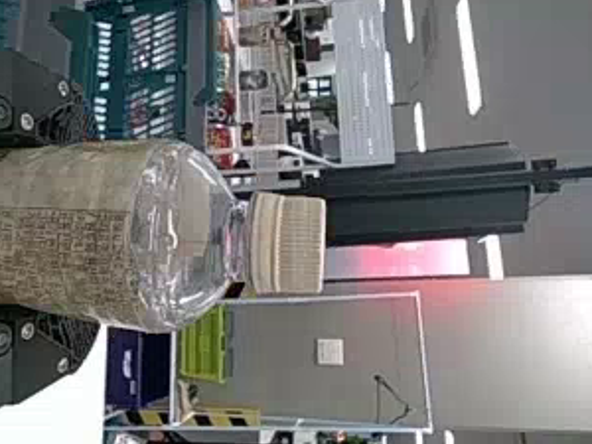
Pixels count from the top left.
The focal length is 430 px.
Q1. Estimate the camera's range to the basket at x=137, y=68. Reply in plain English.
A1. The basket at x=137, y=68 lies at roughly 59.3 centimetres from the camera.

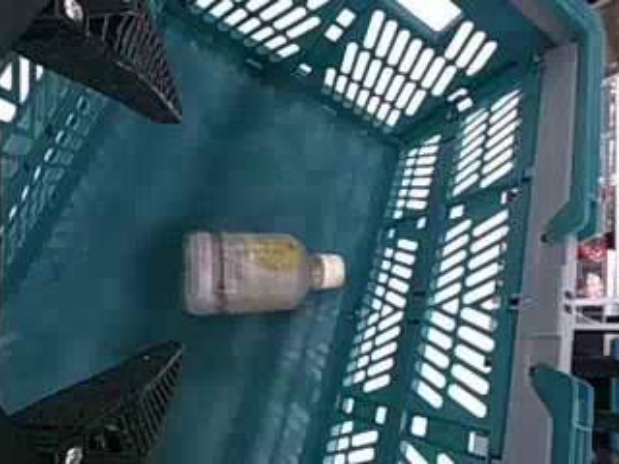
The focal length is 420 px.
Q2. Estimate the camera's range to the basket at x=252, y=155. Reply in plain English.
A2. The basket at x=252, y=155 lies at roughly 42.1 centimetres from the camera.

